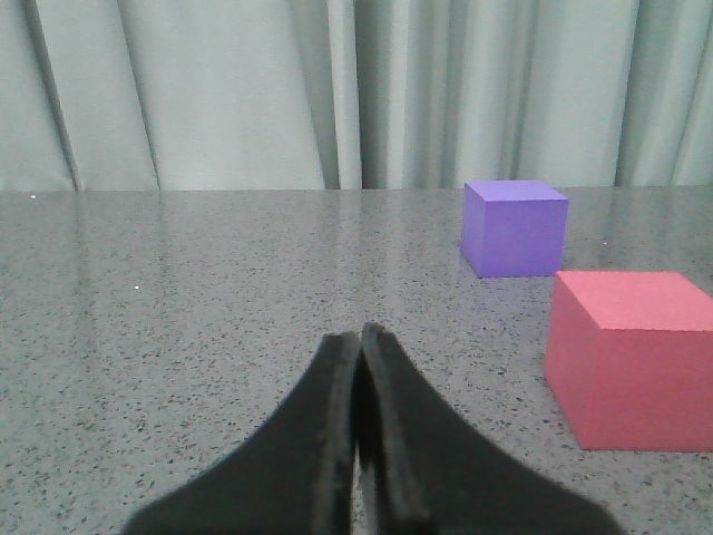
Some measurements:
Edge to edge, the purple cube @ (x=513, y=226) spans 7.9 centimetres.
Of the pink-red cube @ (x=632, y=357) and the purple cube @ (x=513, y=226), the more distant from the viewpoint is the purple cube.
